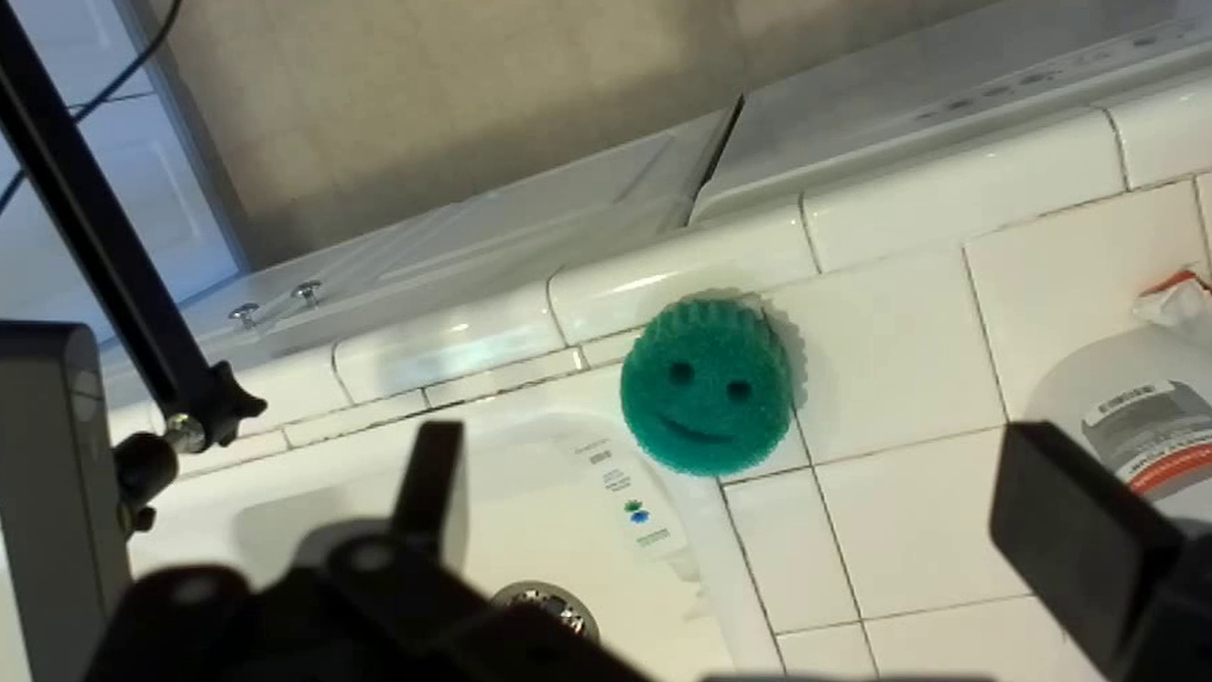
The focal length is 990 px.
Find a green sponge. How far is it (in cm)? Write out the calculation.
Position in the image: (707, 402)
Edges: (707, 300), (707, 475)
Size in the image = 475 − 300 = 175 px
Physical size ≈ 10.0 cm
Distance from the camera = focal length × physical size / size in the image = 990 × 10.0 / 175 = 56.6 cm
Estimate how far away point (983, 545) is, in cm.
59.1
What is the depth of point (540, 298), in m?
0.607
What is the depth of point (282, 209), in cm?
166.0
